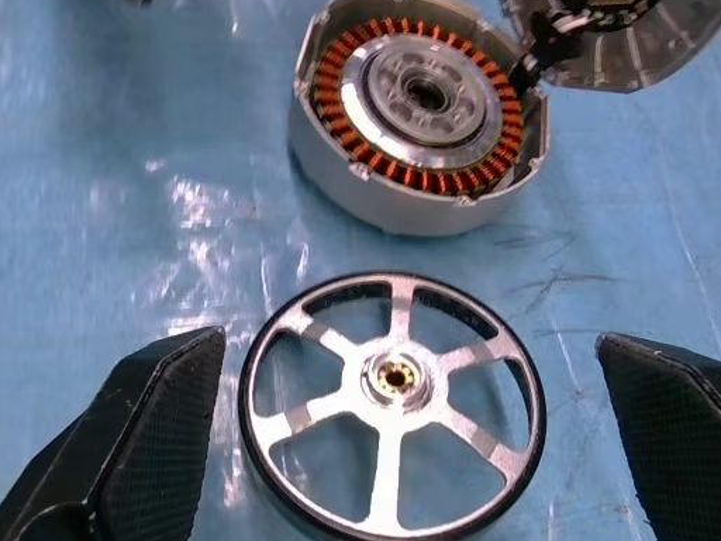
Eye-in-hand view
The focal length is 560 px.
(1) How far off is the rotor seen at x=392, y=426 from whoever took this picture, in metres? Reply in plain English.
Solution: Measured from the camera, the rotor seen at x=392, y=426 is 0.144 metres away.
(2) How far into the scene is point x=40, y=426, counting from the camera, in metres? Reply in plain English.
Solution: Relative to the camera, point x=40, y=426 sits at a depth of 0.146 metres.
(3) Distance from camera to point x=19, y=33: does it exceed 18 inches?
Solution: No.
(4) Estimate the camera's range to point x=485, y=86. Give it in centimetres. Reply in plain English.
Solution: From the viewpoint of this photo, point x=485, y=86 is 19.8 centimetres away.
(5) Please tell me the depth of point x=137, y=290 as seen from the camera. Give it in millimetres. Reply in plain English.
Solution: Point x=137, y=290 sits 168 millimetres from the camera.
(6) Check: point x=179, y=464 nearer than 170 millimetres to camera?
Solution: Yes.
